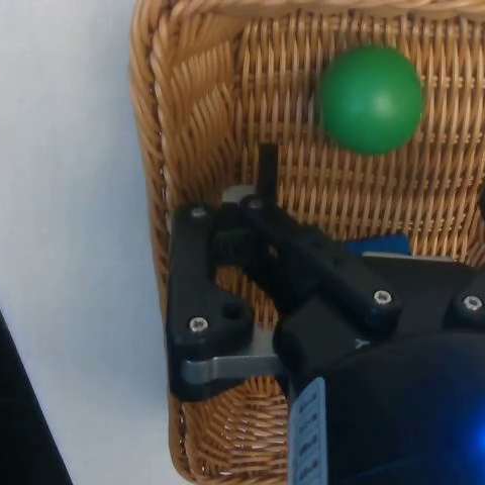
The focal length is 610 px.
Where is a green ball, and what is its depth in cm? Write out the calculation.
Position in the image: (371, 100)
Endpoints: (366, 47), (376, 153)
Size in pixels = √((376 − 366)² + (153 − 47)²) = 106 px
Real size ≈ 4.3 cm
Depth = focal length × real size / size in pixels = 610 × 4.3 / 106 = 24.7 cm
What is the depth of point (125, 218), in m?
0.33
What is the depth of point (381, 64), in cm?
24.4
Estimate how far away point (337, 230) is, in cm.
31.7
